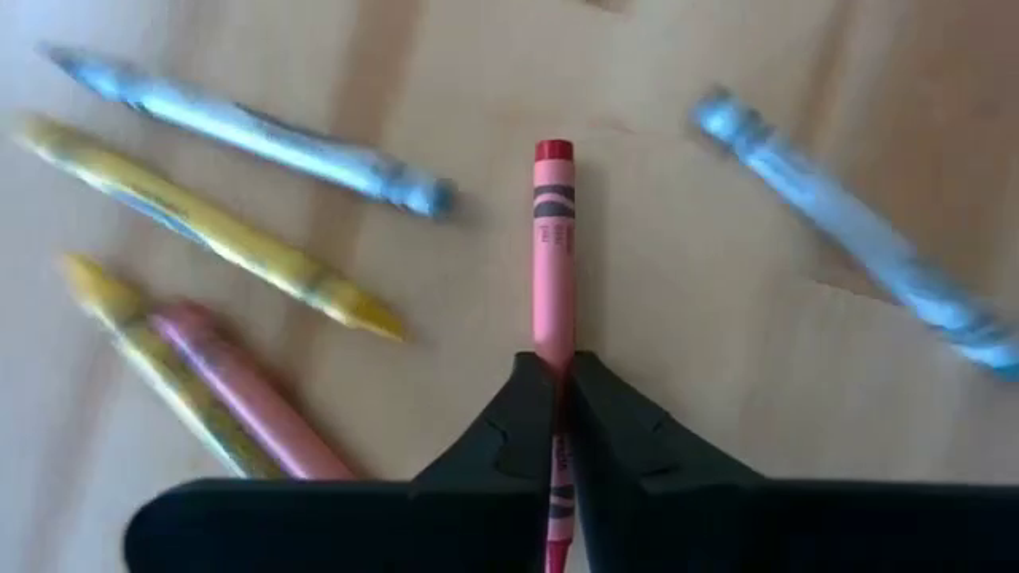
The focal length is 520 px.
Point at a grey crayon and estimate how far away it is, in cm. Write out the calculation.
Pixel: (347, 164)
Edge pixels: (45, 53), (451, 203)
Apparent size = √((451 - 45)² + (203 - 53)²) = 433 px
Actual size ≈ 9.7 cm
Distance = focal length · actual size / apparent size = 520 · 9.7 / 433 = 11.6 cm
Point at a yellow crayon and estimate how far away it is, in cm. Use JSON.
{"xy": [75, 152], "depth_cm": 11.3}
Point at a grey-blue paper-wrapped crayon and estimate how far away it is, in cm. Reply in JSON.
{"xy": [957, 315], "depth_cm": 10.3}
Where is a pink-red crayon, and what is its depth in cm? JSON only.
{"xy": [185, 323], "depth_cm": 11.0}
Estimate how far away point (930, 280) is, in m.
0.106
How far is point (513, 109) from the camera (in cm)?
11.2
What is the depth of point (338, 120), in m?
0.113
